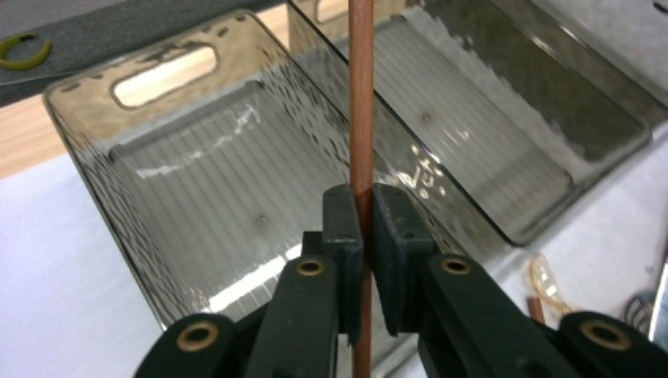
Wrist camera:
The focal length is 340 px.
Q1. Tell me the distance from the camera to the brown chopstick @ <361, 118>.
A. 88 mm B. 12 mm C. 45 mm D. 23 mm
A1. A. 88 mm

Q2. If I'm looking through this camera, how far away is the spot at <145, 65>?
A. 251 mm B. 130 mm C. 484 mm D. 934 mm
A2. A. 251 mm

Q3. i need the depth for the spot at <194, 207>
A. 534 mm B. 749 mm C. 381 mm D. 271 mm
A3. D. 271 mm

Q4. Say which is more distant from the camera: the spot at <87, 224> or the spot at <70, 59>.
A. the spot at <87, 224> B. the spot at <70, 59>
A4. B. the spot at <70, 59>

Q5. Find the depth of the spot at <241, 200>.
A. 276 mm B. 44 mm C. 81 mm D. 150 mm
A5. A. 276 mm

